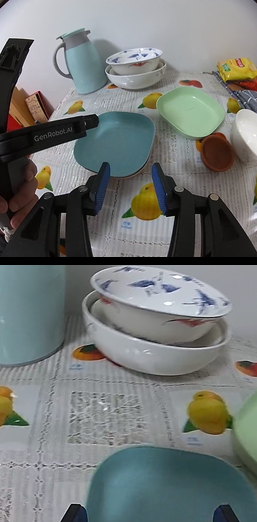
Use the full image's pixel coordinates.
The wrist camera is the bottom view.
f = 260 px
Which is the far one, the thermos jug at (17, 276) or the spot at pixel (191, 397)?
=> The spot at pixel (191, 397).
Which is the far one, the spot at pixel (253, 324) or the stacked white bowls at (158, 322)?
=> The spot at pixel (253, 324).
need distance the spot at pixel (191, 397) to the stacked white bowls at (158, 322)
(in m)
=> 0.098 m.
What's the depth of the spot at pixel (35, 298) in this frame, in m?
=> 0.268 m.
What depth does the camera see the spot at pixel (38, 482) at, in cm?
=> 19.9 cm.
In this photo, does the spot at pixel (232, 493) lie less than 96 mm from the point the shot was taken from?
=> No.
